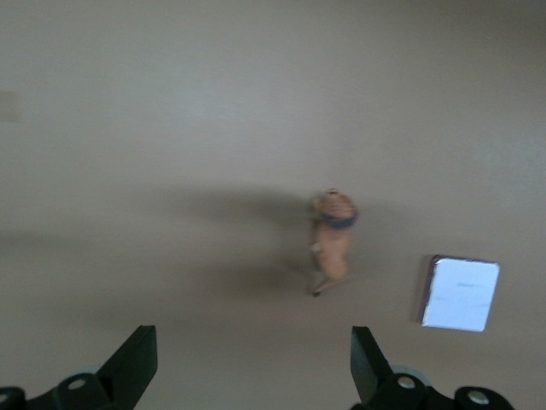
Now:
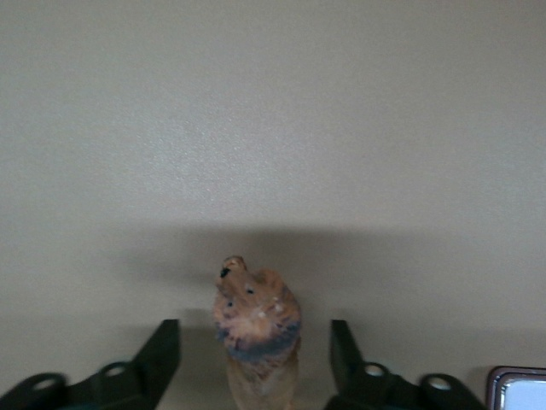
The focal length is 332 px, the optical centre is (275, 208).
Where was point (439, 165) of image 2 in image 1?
[424, 149]
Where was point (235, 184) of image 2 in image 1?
[322, 153]
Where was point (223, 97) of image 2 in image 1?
[320, 107]
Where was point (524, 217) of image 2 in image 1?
[463, 179]
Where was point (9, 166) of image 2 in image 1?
[210, 136]
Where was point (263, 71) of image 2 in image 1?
[341, 95]
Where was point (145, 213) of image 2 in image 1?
[276, 164]
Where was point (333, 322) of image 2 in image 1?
on the gripper
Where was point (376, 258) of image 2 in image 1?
[387, 194]
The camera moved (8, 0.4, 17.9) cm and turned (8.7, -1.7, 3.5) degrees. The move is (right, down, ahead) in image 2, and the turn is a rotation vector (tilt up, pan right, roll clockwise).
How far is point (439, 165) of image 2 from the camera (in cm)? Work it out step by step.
In image 1: (424, 149)
Lens distortion: small
Without the rotation = (424, 149) rotated by (-8.7, 1.7, -3.5) degrees = (431, 190)
Disparity in y = 190 - 165 = 25 px
Pixels from centre = 190 - 208 = -18 px
Depth = (focal length * move down - pixels from centre * move ahead) / disparity = (332 * 0.4 - (-18) * 17.9) / 25 = (132.8 - (-322.2)) / 25 = 455 / 25 = 18.2 cm
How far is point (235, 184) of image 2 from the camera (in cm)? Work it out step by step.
In image 1: (322, 153)
Lens distortion: small
Without the rotation = (322, 153) rotated by (-8.7, 1.7, -3.5) degrees = (329, 201)
Disparity in x = 329 - 235 = 94 px
Pixels from centre = 329 - 275 = 54 px
Depth = (focal length * move right - pixels from centre * move ahead) / disparity = (332 * 8 - 54 * 17.9) / 94 = (2656 - 966.6) / 94 = 1689.4 / 94 = 18.0 cm
